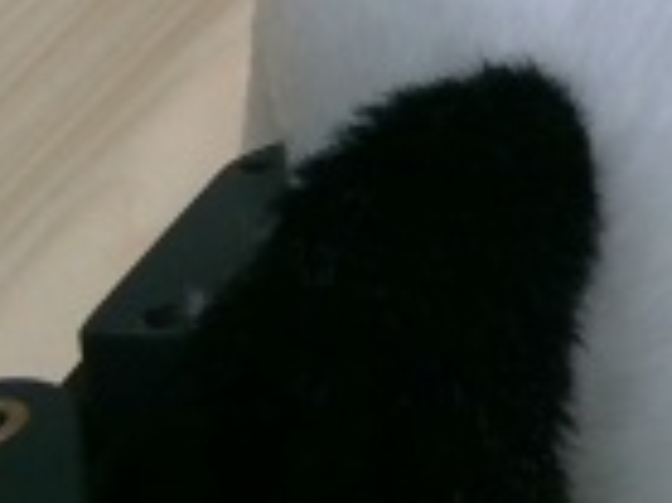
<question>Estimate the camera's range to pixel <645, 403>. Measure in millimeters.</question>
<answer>Close to 67mm.</answer>
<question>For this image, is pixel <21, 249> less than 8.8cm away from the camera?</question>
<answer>no</answer>
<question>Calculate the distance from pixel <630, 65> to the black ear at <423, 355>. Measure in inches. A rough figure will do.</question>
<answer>Just about 1in.</answer>
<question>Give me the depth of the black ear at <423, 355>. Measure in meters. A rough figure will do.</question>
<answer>Maybe 0.07m.</answer>
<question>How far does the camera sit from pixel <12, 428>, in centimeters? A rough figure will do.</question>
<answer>Looks like 7cm.</answer>
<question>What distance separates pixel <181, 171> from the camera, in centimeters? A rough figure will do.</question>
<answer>I'd estimate 21cm.</answer>
